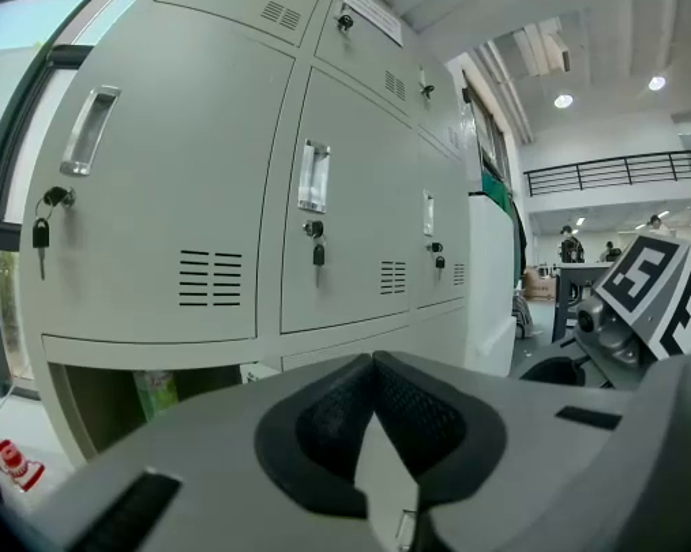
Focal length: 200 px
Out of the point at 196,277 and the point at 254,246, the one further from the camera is the point at 254,246.
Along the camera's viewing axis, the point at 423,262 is 42.5 cm out.
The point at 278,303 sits 25.5 cm from the camera.
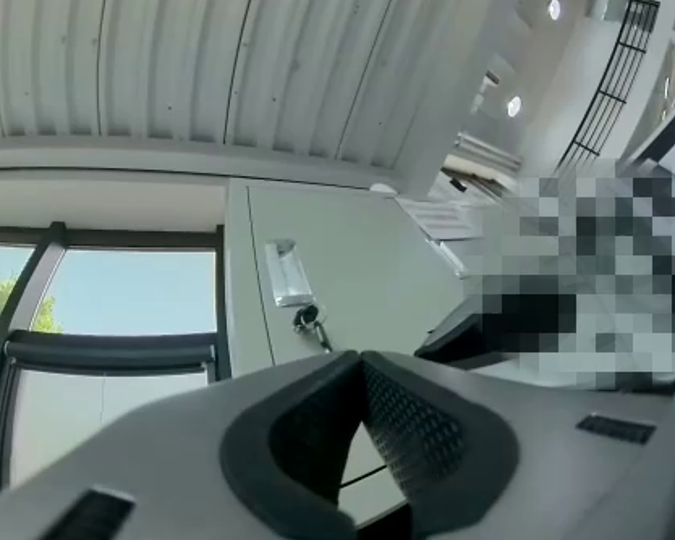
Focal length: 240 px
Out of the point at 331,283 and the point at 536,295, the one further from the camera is the point at 331,283.
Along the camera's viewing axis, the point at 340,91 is 118.8 cm out.
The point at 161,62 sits 77.8 cm from the camera.
